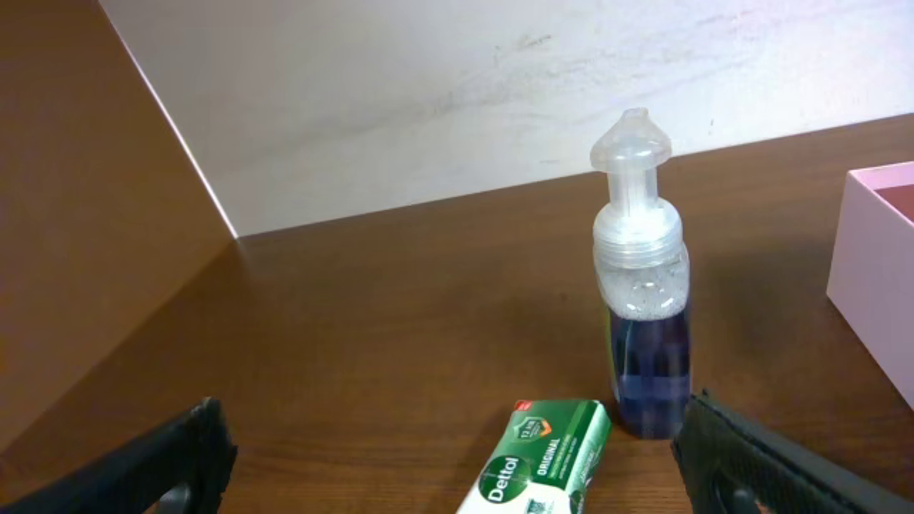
What translation, sideways and vertical only, points the jaws at the soap bar? No need to be exact. Tell me briefly.

You'd go 37 mm right and 118 mm down.

Left or right of the gripper: the soap bottle? Tell me briefly.

I'd say right.

How far is the soap bottle beyond where the jaws currently end, along the gripper axis? No need to be exact. Tell me briefly.

It's 126 mm.

Measured only along the gripper's pointing direction, how far away from the fingertips is the soap bar? No need to be exact. Tell me briefly.

80 mm ahead.

